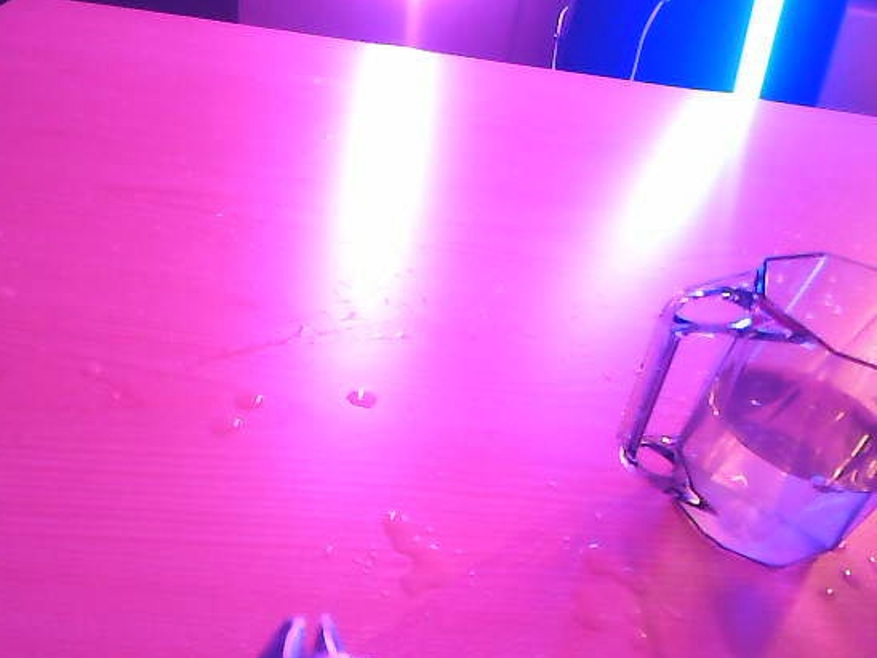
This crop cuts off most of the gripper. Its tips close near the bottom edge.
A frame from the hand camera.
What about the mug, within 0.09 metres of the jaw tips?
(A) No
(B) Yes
(A) No
